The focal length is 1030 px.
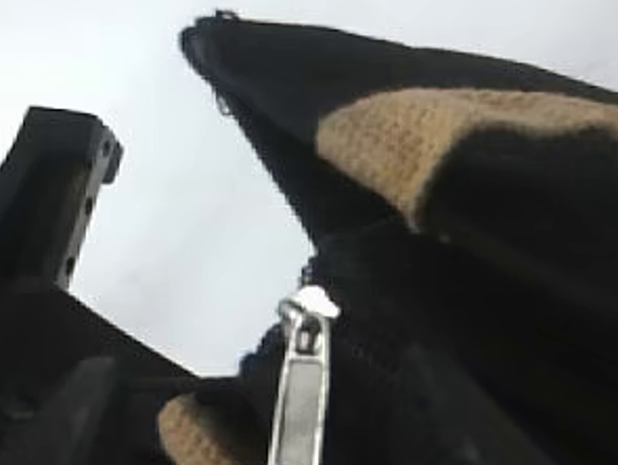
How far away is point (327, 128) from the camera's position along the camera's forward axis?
158mm

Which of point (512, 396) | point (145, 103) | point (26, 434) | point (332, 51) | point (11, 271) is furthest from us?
point (145, 103)

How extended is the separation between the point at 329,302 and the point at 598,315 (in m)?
0.036

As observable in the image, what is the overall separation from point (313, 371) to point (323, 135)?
38 millimetres

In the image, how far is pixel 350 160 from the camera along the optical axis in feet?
0.505

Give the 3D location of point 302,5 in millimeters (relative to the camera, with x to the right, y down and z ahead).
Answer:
(-3, -104, 468)

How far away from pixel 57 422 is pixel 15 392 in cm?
9.6

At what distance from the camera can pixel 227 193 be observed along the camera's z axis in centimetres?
46.2

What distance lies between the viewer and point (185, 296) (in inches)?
18.10

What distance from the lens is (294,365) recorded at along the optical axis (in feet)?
0.468

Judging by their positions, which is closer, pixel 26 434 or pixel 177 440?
pixel 26 434

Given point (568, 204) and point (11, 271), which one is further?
point (11, 271)

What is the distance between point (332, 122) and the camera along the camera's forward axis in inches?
6.23

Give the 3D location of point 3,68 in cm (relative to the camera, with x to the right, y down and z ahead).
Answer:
(-18.4, -9.9, 61.2)

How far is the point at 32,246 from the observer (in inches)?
9.02

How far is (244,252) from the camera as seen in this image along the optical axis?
0.446 m

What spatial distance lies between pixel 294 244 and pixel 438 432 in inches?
12.98

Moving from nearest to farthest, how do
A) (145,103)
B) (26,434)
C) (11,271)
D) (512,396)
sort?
(26,434)
(512,396)
(11,271)
(145,103)

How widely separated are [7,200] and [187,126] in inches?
10.60

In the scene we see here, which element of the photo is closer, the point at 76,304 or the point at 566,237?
the point at 566,237

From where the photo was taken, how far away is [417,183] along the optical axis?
0.145 metres

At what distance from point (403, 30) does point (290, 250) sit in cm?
10.3

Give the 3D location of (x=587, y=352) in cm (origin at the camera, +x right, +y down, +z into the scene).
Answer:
(3.6, 1.6, 13.6)
